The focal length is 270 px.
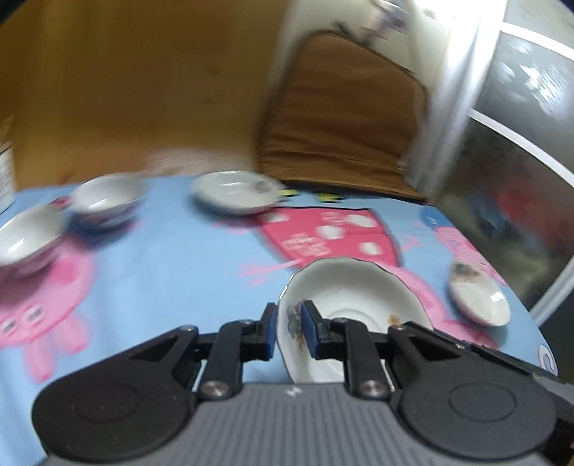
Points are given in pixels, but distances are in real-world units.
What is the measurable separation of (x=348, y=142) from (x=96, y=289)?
0.501 meters

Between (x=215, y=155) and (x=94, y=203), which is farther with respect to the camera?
(x=215, y=155)

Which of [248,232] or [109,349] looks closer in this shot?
[109,349]

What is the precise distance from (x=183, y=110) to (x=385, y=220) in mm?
369

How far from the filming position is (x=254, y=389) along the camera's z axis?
6.0 centimetres

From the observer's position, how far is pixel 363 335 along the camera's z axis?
0.088 meters

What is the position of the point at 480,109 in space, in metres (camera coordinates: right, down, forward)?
(0.451, -0.333, 0.463)

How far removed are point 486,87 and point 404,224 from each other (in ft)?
1.471

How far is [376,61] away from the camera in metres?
0.400

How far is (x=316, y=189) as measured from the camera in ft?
1.449

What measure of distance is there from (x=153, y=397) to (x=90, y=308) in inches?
6.88

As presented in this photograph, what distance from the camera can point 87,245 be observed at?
8.45 inches

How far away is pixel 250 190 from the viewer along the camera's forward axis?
0.375 metres

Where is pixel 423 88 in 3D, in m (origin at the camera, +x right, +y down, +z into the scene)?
(0.302, -0.371, 0.490)

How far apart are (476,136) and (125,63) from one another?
730 mm

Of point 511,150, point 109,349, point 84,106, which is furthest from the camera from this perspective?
point 511,150

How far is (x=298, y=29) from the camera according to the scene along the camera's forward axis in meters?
0.336

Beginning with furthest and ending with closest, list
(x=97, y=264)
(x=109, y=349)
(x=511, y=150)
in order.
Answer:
1. (x=511, y=150)
2. (x=97, y=264)
3. (x=109, y=349)

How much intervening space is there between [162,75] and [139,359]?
0.414 metres

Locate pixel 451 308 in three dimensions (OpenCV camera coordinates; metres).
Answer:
(0.190, 0.074, 0.276)

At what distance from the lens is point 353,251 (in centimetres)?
31.4

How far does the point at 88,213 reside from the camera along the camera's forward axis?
202mm

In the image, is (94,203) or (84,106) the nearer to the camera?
(94,203)
